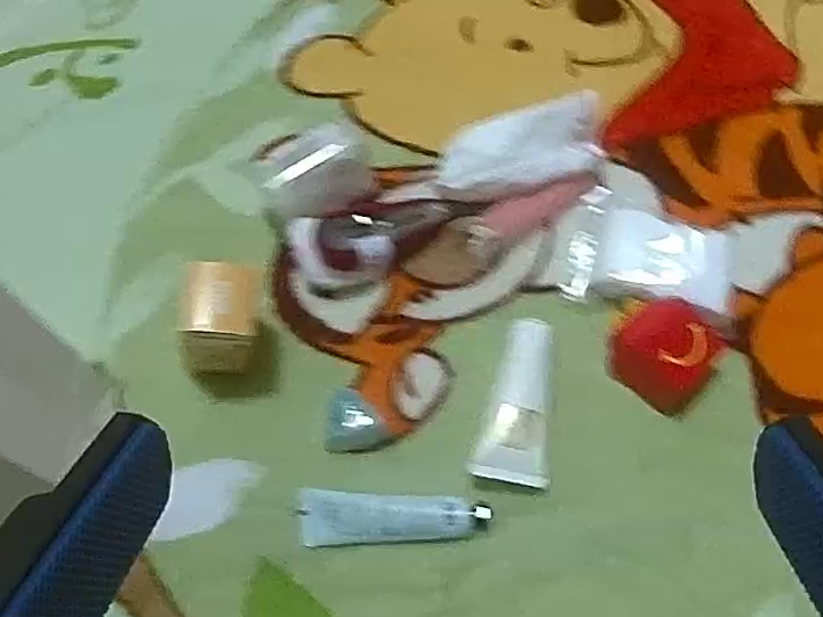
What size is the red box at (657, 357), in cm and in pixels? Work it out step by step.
Actual size ≈ 6.3 cm
Endpoints: (634, 389), (694, 308)
Size in pixels = √((694 - 634)² + (389 - 308)²) = 101 px
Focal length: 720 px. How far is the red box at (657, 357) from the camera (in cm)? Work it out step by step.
Distance from the camera = focal length · actual size / size in pixels = 720 · 6.3 / 101 = 44.9 cm
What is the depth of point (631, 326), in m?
0.431
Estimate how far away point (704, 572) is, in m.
0.362
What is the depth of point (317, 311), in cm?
48.6
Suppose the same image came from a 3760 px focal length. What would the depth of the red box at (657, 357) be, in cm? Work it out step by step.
Distance from the camera = focal length · actual size / size in pixels = 3760 · 6.3 / 101 = 234.5 cm
